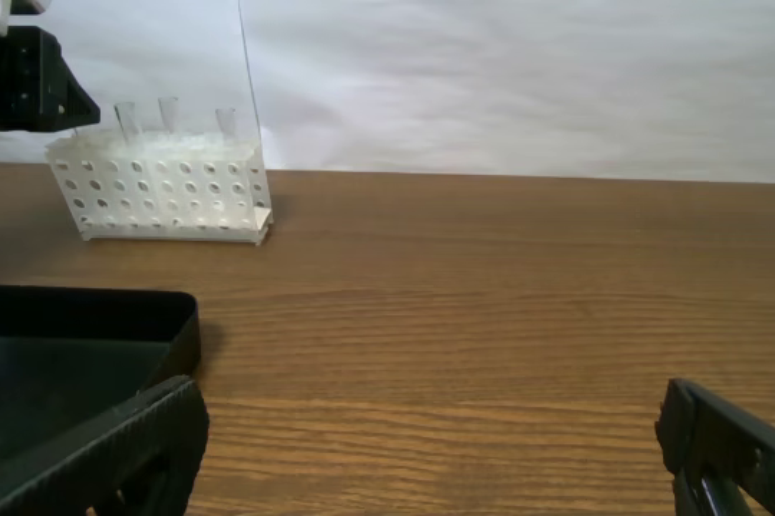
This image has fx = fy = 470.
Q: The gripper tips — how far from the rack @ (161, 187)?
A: It's 429 mm.
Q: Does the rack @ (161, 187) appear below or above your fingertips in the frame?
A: The rack @ (161, 187) appears above the fingertips in the frame.
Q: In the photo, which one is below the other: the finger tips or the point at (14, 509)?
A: In the photo, the point at (14, 509) is below the finger tips.
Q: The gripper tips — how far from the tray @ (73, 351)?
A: It's 349 mm.
